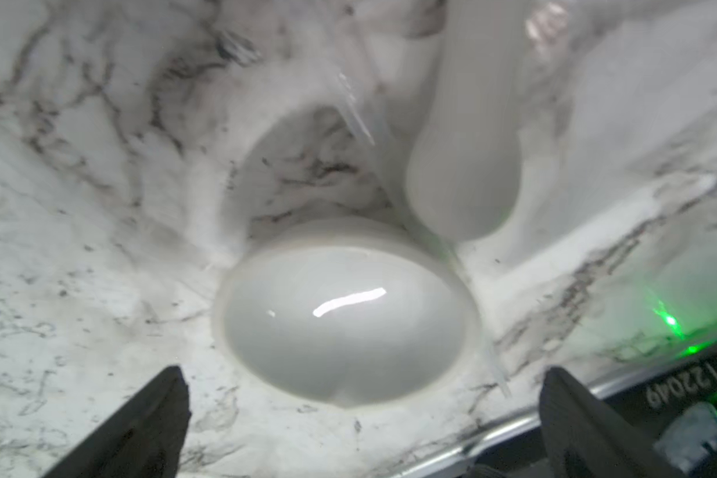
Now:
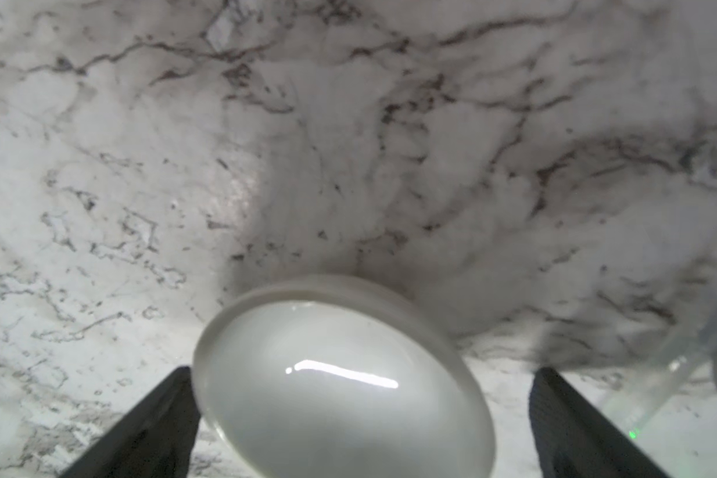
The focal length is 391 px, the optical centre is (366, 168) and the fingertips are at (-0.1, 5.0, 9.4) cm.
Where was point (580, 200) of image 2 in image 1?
[196, 124]
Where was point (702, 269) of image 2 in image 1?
[325, 119]
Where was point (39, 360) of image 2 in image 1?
[40, 430]
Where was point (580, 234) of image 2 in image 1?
[223, 147]
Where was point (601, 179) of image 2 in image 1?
[191, 102]
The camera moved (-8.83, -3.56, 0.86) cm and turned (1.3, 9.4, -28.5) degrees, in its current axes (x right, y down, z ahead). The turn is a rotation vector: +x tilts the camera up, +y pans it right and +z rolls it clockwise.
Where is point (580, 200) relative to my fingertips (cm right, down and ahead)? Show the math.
In image 1: (196, 124)
Lens distortion: small
Corrected for the turn = (196, 124) rotated by (-1.3, -9.4, 28.5) degrees = (161, 31)
Disparity in x = 161 - 580 = -419 px
Pixels from centre = 161 - 366 = -205 px
Depth = (focal length · move right - pixels from centre · move ahead) / disparity = (391 · (-8.83) - (-205) · 0.86) / (-419) = (-3452.53 - (-176.3)) / (-419) = -3276.23 / (-419) = 7.8 cm
Right of the camera = (x - centre x) · depth / focal length = (580 - 366) · 7.8 / 391 = 4.3 cm
Down from the camera = (y - centre y) · depth / focal length = (200 - 168) · 7.8 / 391 = 0.6 cm
From the fingertips = (right, down, depth) - fingertips = (4.3, 0.6, 7.8) - (-0.1, 5.0, 9.4) = (4.4, -4.4, -1.6) cm
Would closing now pinch that exact spot? no
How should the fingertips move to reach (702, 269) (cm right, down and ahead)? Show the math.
In image 1: (325, 119)
Lens distortion: small
Corrected for the turn = (325, 119) rotated by (-1.3, -9.4, 28.5) degrees = (289, 97)
Disparity in x = 289 - 702 = -413 px
Pixels from centre = 289 - 366 = -77 px
Depth = (focal length · move right - pixels from centre · move ahead) / disparity = (391 · (-8.83) - (-77) · 0.86) / (-413) = (-3452.53 - (-66.22)) / (-413) = -3386.31 / (-413) = 8.2 cm
Right of the camera = (x - centre x) · depth / focal length = (702 - 366) · 8.2 / 391 = 7.0 cm
Down from the camera = (y - centre y) · depth / focal length = (269 - 168) · 8.2 / 391 = 2.1 cm
From the fingertips = (right, down, depth) - fingertips = (7.0, 2.1, 8.2) - (-0.1, 5.0, 9.4) = (7.1, -2.9, -1.2) cm
Would closing now pinch that exact spot? no
